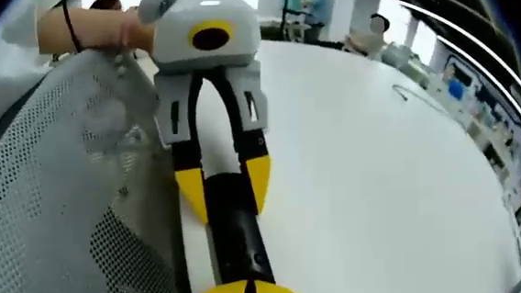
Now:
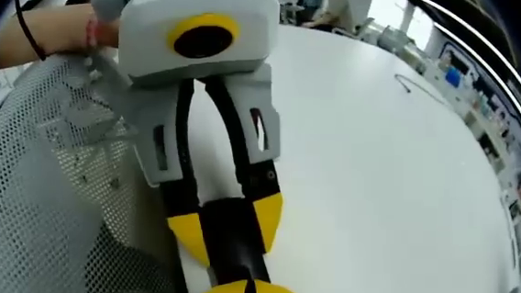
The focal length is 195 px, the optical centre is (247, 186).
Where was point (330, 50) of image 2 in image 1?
[331, 64]
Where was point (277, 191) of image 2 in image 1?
[266, 154]
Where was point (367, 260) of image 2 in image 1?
[358, 233]
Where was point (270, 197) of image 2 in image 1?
[260, 158]
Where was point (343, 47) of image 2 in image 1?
[345, 61]
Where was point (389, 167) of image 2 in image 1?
[380, 158]
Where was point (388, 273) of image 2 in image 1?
[381, 248]
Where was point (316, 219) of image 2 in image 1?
[307, 193]
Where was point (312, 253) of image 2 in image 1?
[302, 220]
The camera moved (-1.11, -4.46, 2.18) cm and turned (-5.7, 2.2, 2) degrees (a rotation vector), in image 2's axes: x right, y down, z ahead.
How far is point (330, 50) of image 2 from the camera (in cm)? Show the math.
In image 1: (331, 64)
Lens distortion: too large to triangulate
Depth ~ 43.2 cm
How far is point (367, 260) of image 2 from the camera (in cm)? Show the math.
In image 1: (358, 233)
Lens distortion: too large to triangulate
Depth ~ 15.0 cm
